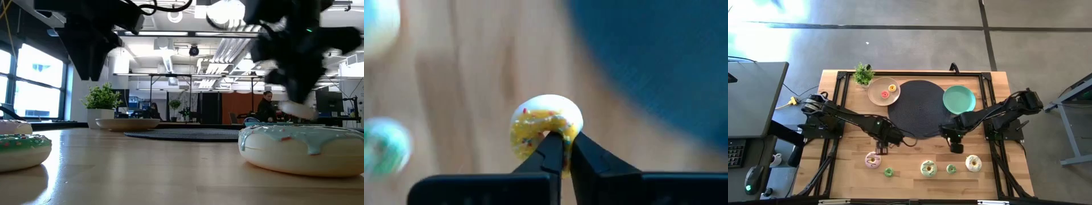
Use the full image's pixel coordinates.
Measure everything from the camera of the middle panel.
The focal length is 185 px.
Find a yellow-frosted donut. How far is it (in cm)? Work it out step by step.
Pixel: (537, 125)
Endpoints: (511, 120), (575, 137)
Size in the image = sqrt((575 - 511)**2 + (137 - 120)**2) = 66 px
Actual size ~ 3.6 cm
Distance from the camera = focal length * actual size / size in the image = 185 * 3.6 / 66 = 10.1 cm
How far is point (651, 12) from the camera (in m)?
0.140
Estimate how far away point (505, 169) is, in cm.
17.6
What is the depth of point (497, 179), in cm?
3.5
